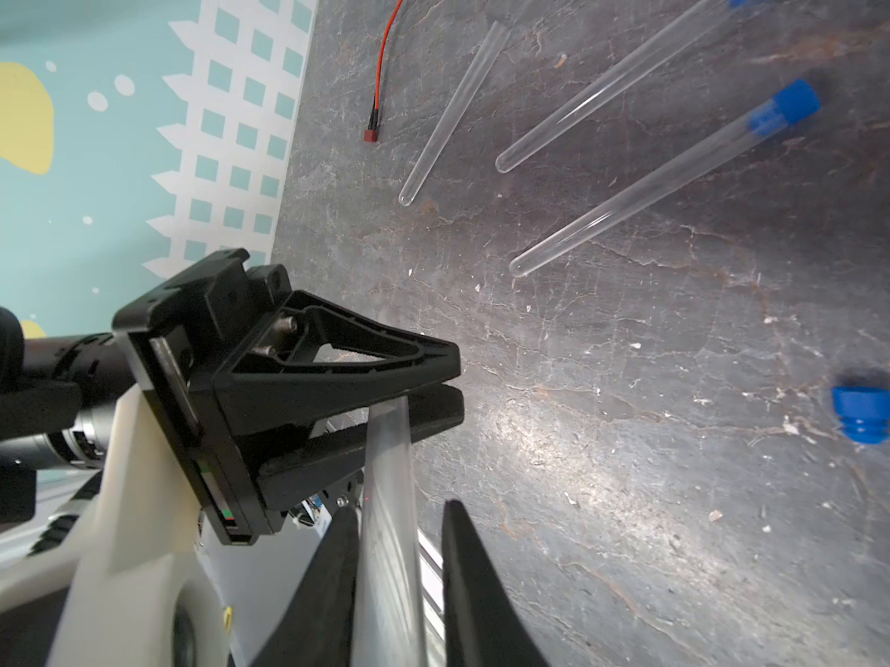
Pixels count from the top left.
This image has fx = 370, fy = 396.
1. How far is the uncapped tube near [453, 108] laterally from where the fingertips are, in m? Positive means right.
0.048
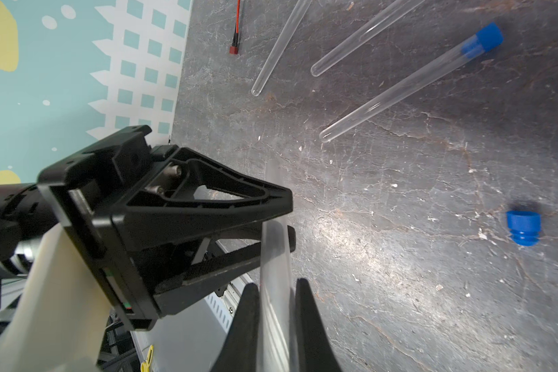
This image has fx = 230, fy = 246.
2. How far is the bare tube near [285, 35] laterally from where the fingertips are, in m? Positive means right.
0.017
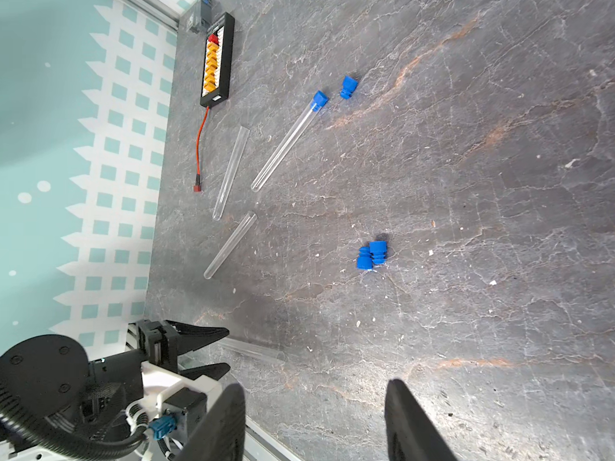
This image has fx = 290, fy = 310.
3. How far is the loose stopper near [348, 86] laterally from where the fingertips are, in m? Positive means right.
0.040
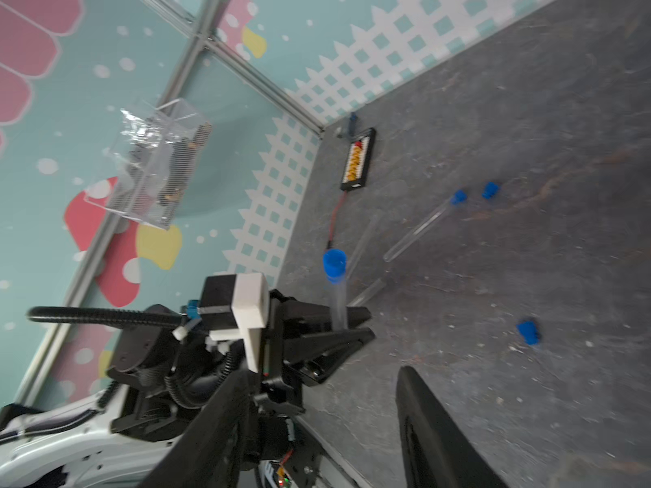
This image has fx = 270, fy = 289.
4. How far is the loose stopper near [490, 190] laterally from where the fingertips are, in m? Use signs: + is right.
0.237
